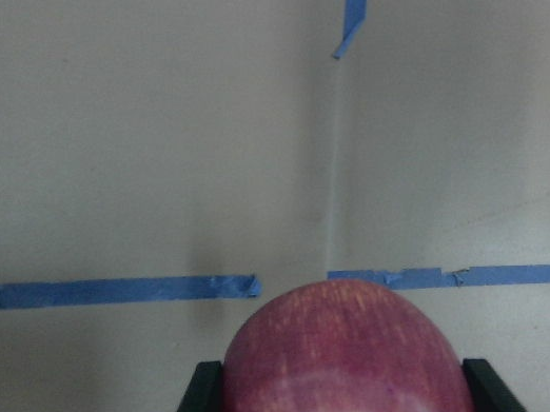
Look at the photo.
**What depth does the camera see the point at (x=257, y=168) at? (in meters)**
0.210 m.

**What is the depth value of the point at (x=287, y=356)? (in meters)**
0.134 m.

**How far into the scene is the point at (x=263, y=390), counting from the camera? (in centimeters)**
13.1 cm.

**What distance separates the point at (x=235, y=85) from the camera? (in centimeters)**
20.4 cm.

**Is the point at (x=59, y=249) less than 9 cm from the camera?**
No.

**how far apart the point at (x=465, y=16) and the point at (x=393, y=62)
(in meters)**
0.043 m.

